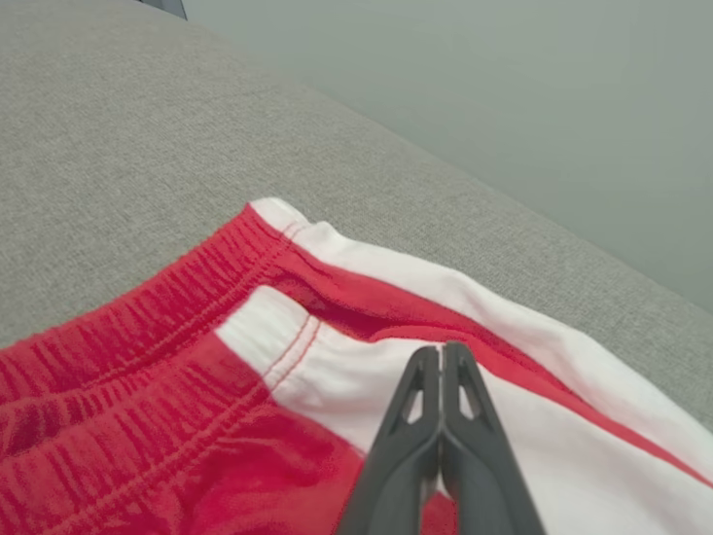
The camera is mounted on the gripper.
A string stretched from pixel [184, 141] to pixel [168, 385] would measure 190 mm.
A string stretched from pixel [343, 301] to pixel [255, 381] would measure 32 mm.
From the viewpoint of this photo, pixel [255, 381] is 124 mm away.
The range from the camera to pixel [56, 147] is 267 mm.
